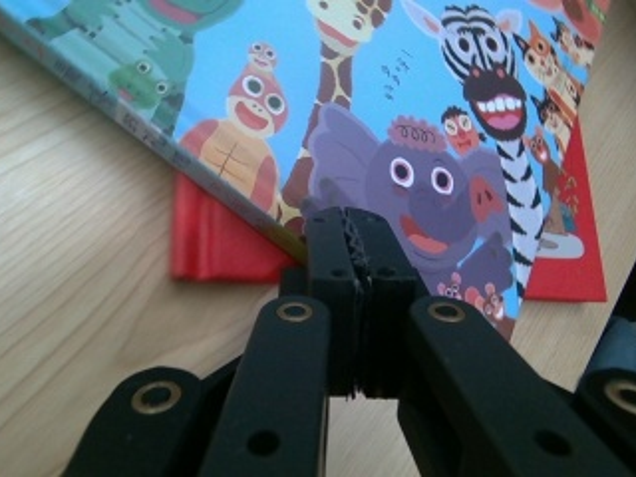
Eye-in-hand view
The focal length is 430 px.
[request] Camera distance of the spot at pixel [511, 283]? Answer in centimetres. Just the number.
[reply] 13.3
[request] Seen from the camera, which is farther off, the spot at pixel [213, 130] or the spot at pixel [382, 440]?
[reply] spot at pixel [382, 440]
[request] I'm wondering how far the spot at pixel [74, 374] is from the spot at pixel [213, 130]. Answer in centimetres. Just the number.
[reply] 6.3
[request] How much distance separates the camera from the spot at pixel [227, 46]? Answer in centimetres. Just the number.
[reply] 9.8
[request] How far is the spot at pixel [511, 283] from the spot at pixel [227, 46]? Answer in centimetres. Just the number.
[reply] 10.4
